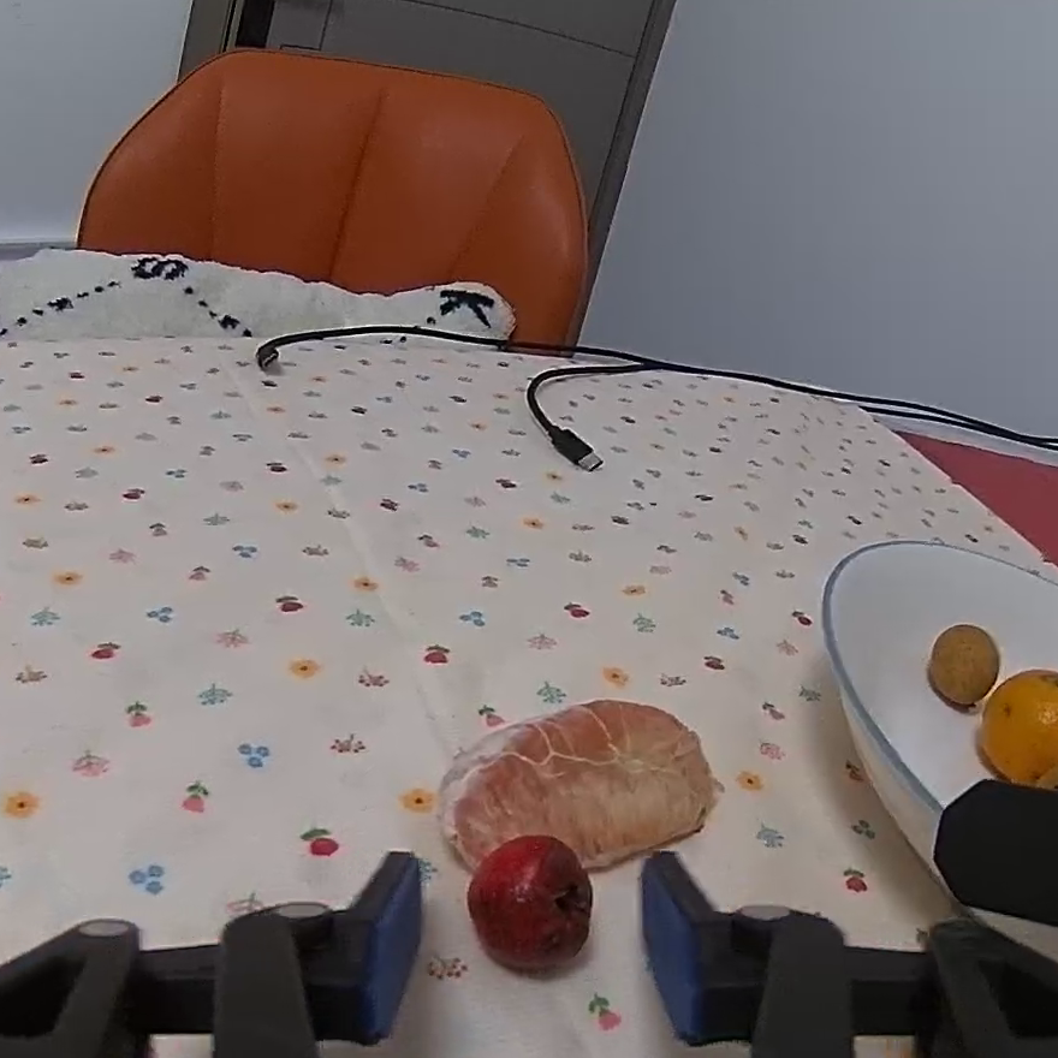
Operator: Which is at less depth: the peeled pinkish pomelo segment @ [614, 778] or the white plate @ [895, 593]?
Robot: the peeled pinkish pomelo segment
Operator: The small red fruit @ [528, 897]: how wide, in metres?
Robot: 0.023 m
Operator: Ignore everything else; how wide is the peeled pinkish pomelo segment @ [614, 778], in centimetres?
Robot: 3.5 cm
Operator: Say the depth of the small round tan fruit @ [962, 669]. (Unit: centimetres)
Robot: 27.3 cm
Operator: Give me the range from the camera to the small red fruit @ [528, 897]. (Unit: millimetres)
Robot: 162 mm
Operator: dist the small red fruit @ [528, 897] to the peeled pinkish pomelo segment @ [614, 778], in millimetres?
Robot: 46 mm
